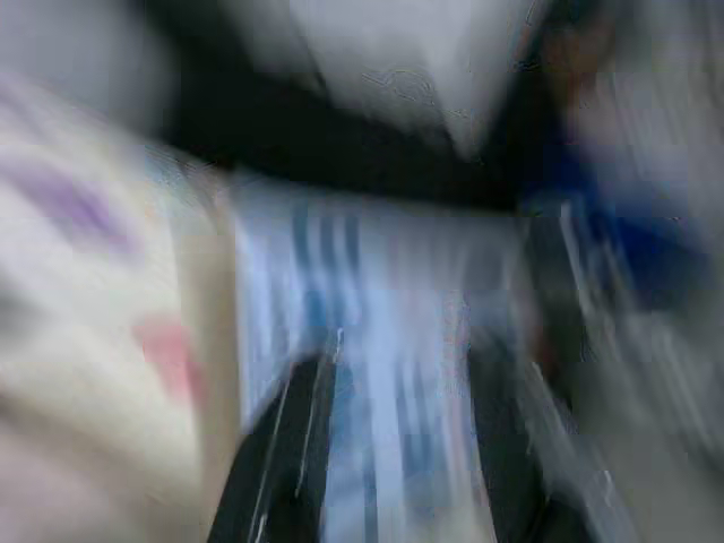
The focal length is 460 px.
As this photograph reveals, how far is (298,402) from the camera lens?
8.0 centimetres

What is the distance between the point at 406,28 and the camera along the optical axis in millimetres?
857

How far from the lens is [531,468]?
68 millimetres

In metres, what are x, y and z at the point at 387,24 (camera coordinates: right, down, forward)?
(0.042, -0.456, 0.858)

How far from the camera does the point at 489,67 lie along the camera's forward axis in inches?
33.64

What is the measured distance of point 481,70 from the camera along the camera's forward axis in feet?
2.81

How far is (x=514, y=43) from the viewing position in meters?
0.84

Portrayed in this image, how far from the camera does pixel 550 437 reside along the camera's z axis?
7.1 centimetres

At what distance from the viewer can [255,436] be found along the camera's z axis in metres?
0.07

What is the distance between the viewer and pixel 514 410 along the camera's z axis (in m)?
0.08
